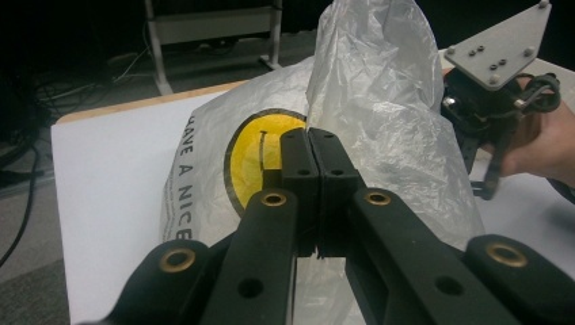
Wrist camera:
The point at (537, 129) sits 25.4cm from the camera.
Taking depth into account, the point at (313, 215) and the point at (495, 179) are 22.2cm apart.
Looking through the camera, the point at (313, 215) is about 8.8cm away.
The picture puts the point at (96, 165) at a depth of 34.3cm.
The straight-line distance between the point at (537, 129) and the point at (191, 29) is 175.9cm.
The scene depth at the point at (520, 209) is 36.9cm.
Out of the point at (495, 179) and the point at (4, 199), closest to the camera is the point at (495, 179).
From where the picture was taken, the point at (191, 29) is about 166.2cm away.
